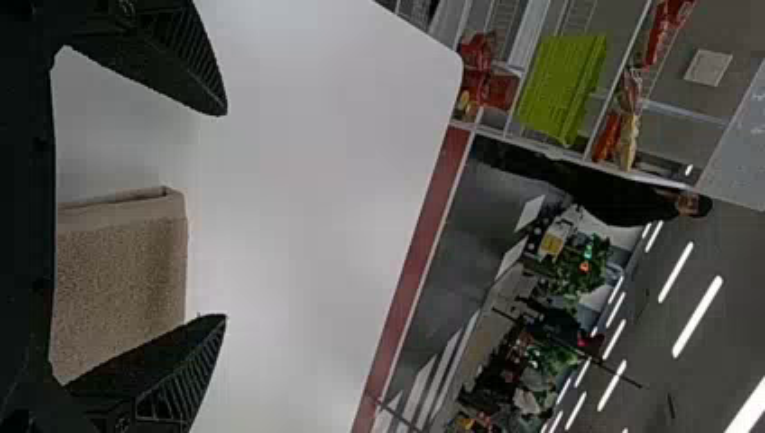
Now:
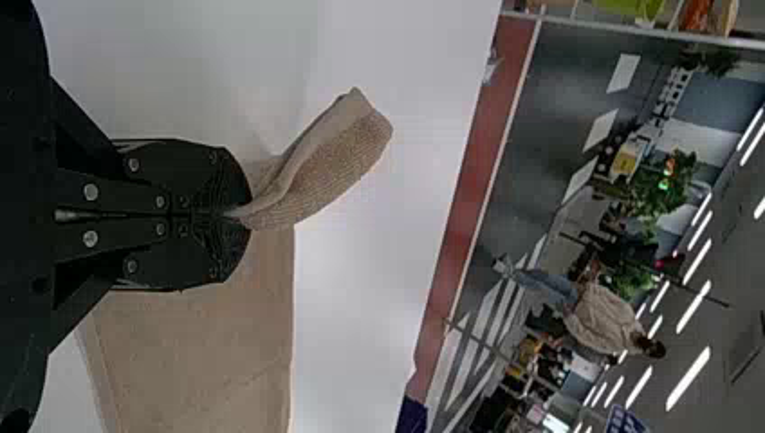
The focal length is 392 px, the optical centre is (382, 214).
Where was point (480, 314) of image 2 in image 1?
[413, 392]
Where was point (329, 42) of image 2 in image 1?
[261, 225]
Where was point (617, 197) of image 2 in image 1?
[545, 275]
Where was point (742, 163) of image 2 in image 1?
[647, 249]
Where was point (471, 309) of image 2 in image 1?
[404, 387]
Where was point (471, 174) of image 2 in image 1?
[410, 252]
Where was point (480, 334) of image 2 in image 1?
[412, 413]
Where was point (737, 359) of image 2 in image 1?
out of view
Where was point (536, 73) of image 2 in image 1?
[474, 161]
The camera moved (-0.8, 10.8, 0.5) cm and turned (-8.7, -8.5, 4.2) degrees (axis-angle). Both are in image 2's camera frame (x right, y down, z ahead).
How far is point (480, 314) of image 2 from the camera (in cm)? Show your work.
Match in image 1: (413, 392)
Lens distortion: small
Without the rotation = (413, 392) rotated by (8.7, 8.5, -4.2) degrees = (480, 323)
Parallax in y = 323 - 314 = 9 px, too small to triangulate
Depth ~ 486.5 cm
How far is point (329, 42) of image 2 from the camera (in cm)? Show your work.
Match in image 1: (261, 225)
Lens distortion: small
Without the rotation = (261, 225) rotated by (8.7, 8.5, -4.2) degrees = (321, 172)
Parallax in y = 172 - 42 = 130 px
Pixels from centre = 172 - 214 = -42 px
Depth = (focal length * move down - pixels from centre * move ahead) / parallax = (392 * 10.8 - (-42) * 0.5) / 130 = (4233.6 - (-21)) / 130 = 4254.6 / 130 = 32.7 cm
